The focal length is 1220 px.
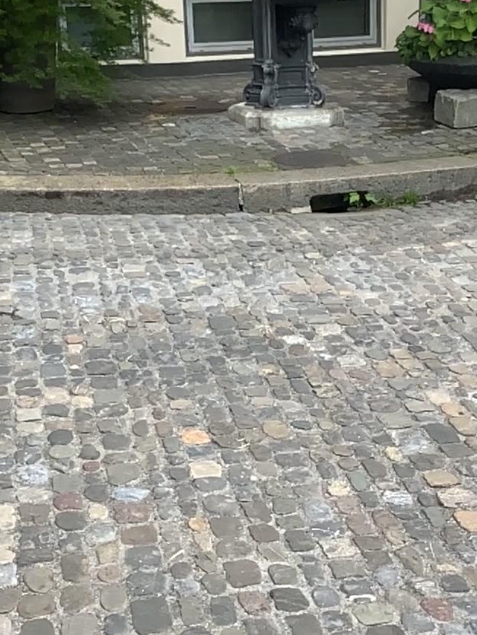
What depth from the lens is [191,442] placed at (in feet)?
12.5

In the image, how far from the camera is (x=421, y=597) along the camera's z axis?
2893 millimetres

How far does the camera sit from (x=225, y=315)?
16.4 ft

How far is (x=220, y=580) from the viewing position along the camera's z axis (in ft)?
9.85

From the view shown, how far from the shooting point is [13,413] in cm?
402

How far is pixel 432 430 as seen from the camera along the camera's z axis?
387cm
